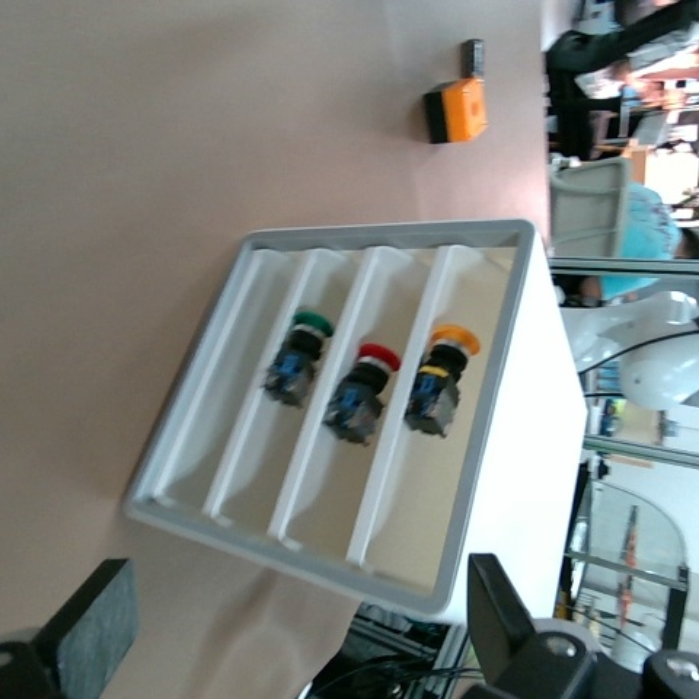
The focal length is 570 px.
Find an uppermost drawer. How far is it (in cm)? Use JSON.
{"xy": [487, 439], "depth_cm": 35.1}
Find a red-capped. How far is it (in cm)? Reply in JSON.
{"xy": [363, 391], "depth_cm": 44.0}
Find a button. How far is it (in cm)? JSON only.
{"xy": [440, 373], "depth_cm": 40.3}
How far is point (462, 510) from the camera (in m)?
0.338
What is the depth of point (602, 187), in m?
1.910
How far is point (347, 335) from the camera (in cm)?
44.8
